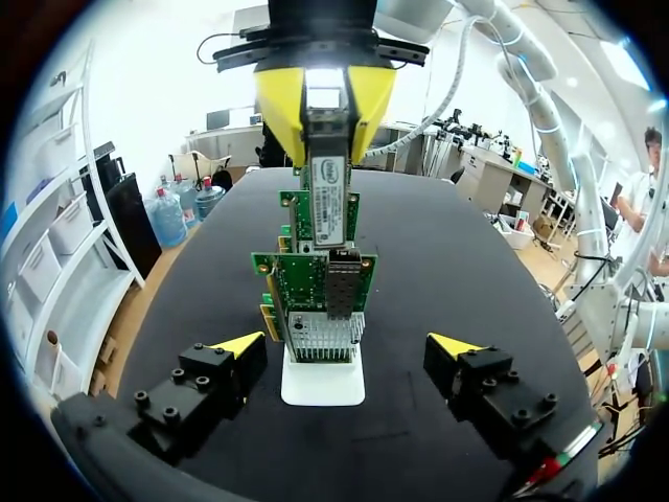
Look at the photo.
1. Is it the case that the spot at [261, 264] is closer to the camera than the small silver optical module at [325, 101]? Yes or no?
no
2. I need to know which is nearer the camera, the spot at [381, 103] or the spot at [245, 246]. Reply in plain English.
The spot at [381, 103] is closer.
3. Estimate, in the real 3D scene, the distance from the spot at [261, 264] to the small silver optical module at [325, 101]. I need it in meters. Reply in plain English.
My estimate is 0.084m.
